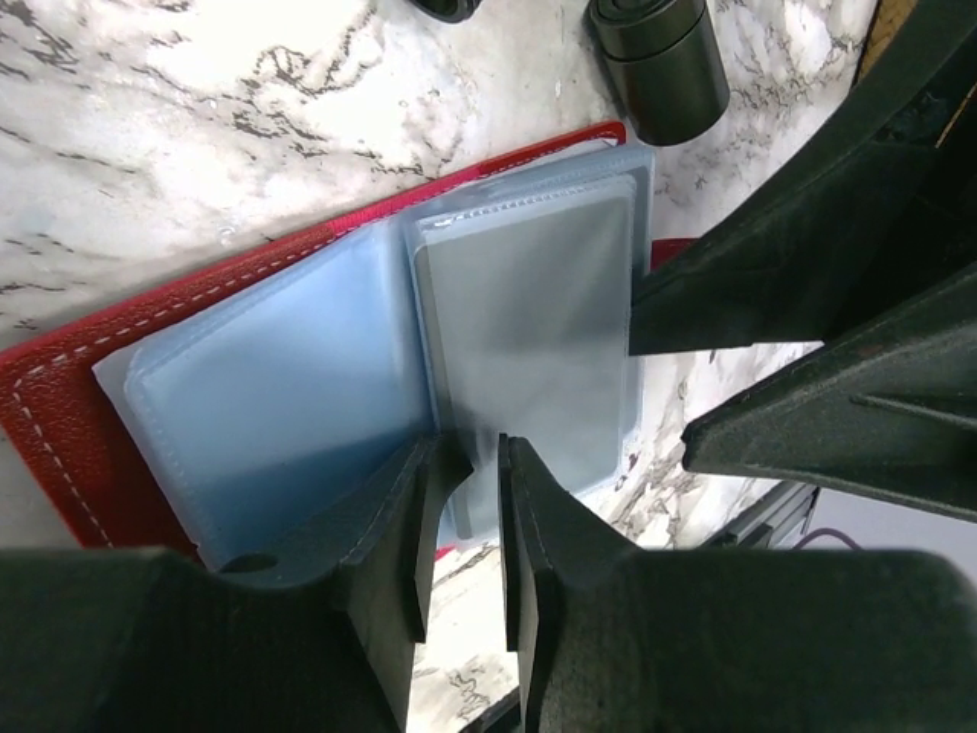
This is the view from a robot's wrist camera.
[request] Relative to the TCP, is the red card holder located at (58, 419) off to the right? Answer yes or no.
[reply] no
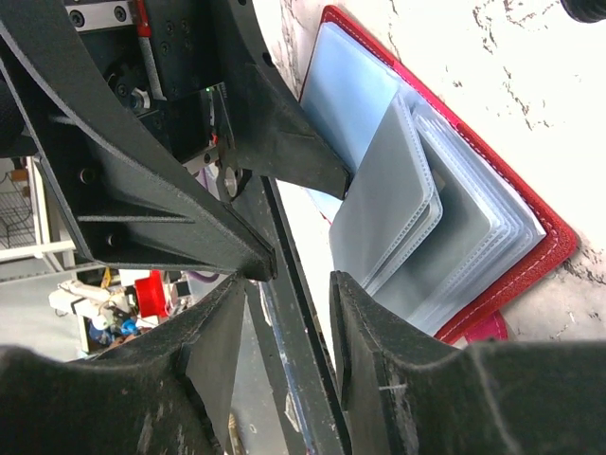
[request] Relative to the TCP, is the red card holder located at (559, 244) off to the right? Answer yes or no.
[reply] yes
